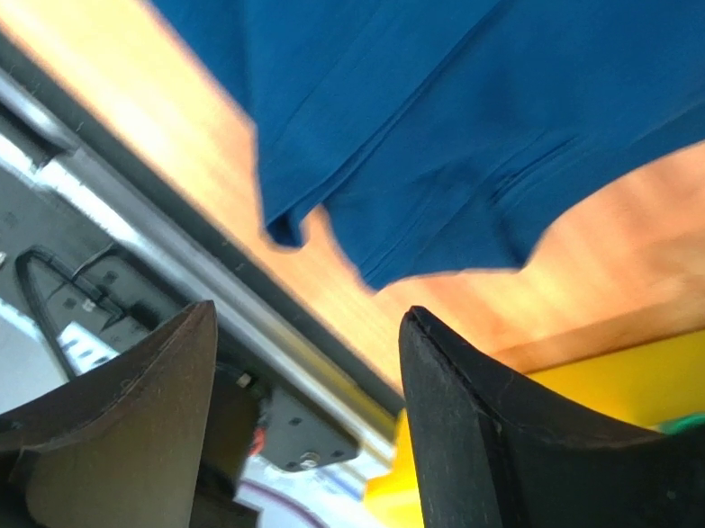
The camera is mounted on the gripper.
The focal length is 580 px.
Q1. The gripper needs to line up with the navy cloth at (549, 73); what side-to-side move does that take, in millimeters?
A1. 80 millimeters to the right

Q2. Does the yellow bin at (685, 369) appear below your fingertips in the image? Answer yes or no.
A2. yes

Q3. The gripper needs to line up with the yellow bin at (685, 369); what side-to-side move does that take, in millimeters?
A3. 157 millimeters to the right

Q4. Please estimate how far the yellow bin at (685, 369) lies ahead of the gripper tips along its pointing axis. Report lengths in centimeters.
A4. 3.1 centimeters

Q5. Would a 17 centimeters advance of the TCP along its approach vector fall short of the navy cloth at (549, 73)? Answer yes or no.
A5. no

